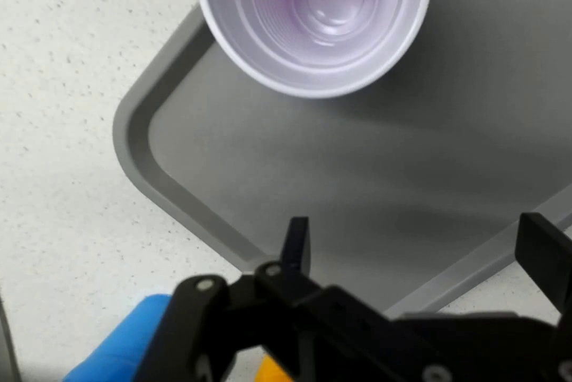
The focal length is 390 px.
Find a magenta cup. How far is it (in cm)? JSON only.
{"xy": [291, 56], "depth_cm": 19.9}
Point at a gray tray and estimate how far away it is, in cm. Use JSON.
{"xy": [515, 121], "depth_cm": 28.7}
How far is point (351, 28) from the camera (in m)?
0.26
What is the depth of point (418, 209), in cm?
32.1
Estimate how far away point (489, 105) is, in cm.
28.3
